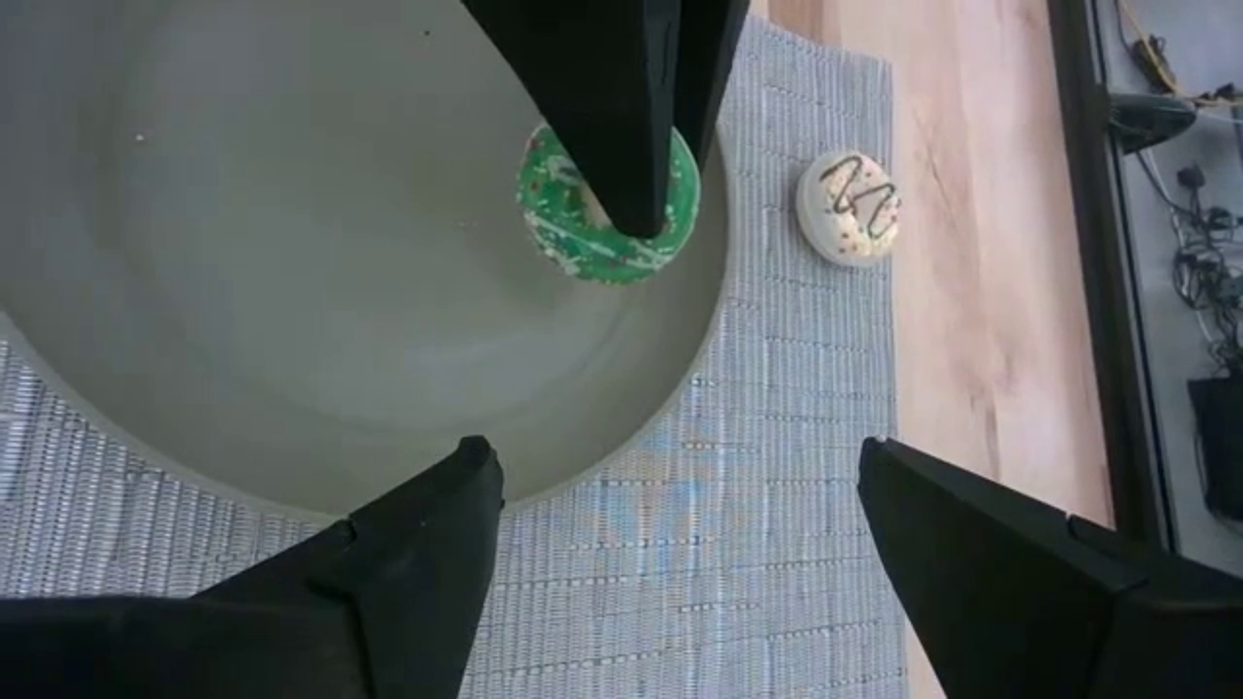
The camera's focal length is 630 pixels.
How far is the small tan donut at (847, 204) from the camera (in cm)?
25.6
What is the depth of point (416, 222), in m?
0.18
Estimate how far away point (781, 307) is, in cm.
25.1
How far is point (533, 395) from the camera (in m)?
0.19
